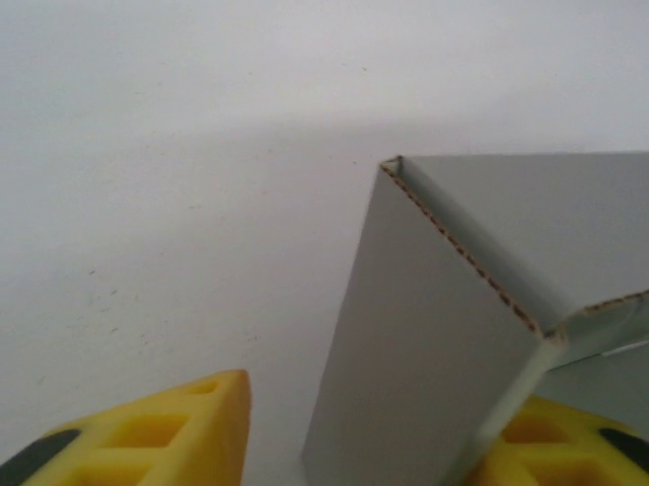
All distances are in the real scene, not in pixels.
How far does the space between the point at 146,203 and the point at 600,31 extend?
1.257 ft

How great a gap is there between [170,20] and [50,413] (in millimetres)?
161

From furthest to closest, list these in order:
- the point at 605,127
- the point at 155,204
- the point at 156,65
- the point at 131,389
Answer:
1. the point at 605,127
2. the point at 156,65
3. the point at 155,204
4. the point at 131,389

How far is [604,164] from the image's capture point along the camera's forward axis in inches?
3.10

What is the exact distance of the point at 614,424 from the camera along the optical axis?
6.5 cm

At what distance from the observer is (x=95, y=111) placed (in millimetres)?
147

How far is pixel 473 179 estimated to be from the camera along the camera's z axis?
0.204 feet

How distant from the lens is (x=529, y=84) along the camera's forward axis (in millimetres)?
259

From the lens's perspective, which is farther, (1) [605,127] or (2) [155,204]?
(1) [605,127]

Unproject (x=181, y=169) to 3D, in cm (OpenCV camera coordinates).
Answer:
(-5.3, -2.8, 14.9)

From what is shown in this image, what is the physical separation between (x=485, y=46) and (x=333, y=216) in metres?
0.182

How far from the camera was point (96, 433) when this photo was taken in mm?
64

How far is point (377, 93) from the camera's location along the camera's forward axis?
0.667 ft

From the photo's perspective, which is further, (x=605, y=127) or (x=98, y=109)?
(x=605, y=127)

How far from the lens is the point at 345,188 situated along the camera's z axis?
0.172 metres

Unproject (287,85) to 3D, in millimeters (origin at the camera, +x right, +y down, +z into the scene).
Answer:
(-16, -73, 184)

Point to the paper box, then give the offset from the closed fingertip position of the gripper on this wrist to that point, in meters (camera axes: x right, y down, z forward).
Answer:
[436, 334], offset (0.015, -0.021, -0.034)

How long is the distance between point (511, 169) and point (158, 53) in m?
0.157
